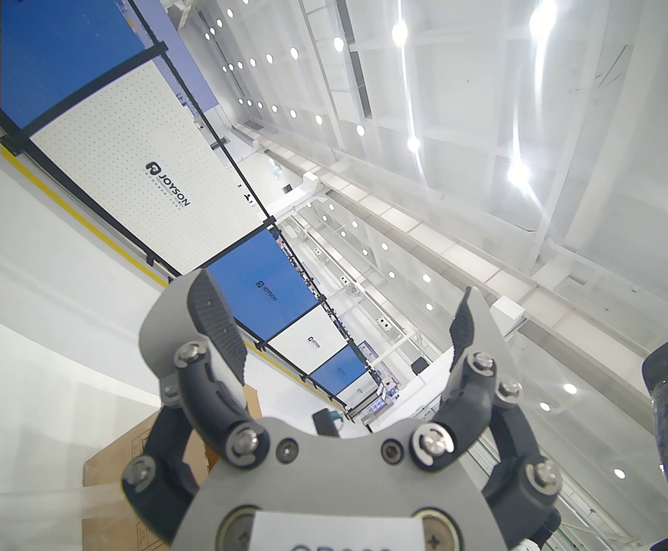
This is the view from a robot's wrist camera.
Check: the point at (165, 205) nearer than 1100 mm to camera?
no
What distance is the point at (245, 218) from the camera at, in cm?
241.3 cm
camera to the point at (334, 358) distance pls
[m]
4.557 m
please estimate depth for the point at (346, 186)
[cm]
1269.2 cm
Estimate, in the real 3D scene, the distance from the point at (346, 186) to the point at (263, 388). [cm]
1154.7 cm
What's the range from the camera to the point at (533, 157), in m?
6.553 m
